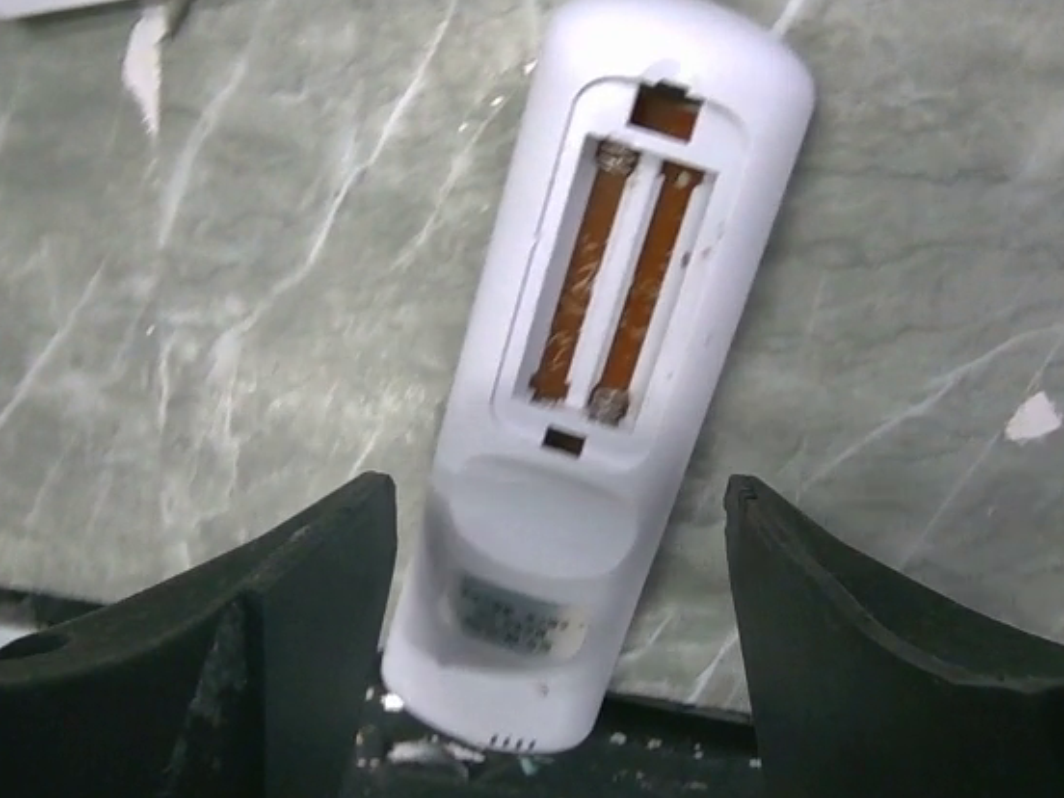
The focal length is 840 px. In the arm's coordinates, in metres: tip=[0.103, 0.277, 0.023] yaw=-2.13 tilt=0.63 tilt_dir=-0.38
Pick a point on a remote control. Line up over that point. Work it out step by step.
Remote control: pixel (606, 371)
Spot straight below the gripper: (555, 490)
Offset right in the picture ≈ 0.008 m
Offset up in the picture ≈ 0.021 m
Picture right, in the arm's axes = (cos(yaw), sin(yaw)) = (cos(-2.13), sin(-2.13)) = (-0.531, -0.848)
Picture up, in the arm's axes = (-sin(yaw), cos(yaw)) = (0.848, -0.531)
Move = offset right × picture right + offset up × picture up = 0.008 × (-0.531, -0.848) + 0.021 × (0.848, -0.531) = (0.014, -0.018) m
Target = tip + move = (0.103, 0.277) + (0.014, -0.018) = (0.117, 0.259) m
Distance to move = √(0.014² + (-0.018)²) = 0.023 m
Lined up before the move (within 0.02 m)? 0.023 ≥ 0.02, so no
